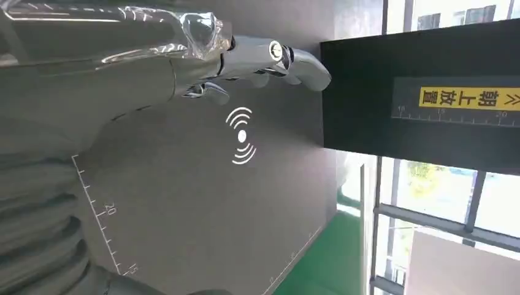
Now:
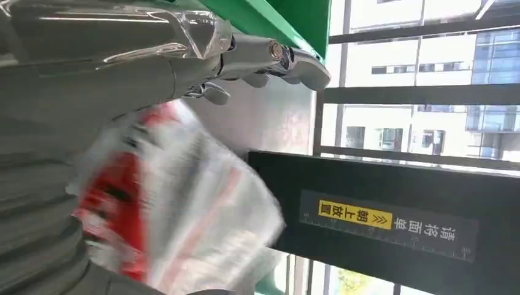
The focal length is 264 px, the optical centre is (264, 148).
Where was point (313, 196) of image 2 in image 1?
[410, 83]
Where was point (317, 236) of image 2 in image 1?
[416, 133]
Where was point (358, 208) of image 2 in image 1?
[481, 89]
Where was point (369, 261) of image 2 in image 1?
[494, 155]
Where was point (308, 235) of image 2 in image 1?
[403, 133]
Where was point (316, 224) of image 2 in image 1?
[416, 117]
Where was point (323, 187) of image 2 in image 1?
[425, 70]
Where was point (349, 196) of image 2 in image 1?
[465, 76]
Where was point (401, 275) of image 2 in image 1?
out of view
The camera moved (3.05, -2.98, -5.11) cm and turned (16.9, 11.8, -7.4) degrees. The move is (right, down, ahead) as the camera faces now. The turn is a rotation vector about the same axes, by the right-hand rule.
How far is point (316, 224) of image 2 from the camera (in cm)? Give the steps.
Same point in image 1: (416, 117)
Lens distortion: small
Without the rotation = (416, 117) rotated by (-16.9, -11.8, 7.4) degrees = (350, 210)
Parallax in x = 350 - 316 = 34 px
Pixels from centre = 350 - 264 = 86 px
Depth = (focal length * move right - pixels from centre * move ahead) / parallax = (264 * 3.05 - 86 * (-5.11)) / 34 = (805.2 - (-439.46)) / 34 = 1244.66 / 34 = 36.6 cm
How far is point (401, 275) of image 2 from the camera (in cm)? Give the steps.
Same point in image 1: out of view, so can't triangulate
Depth by eye: about 30.8 cm
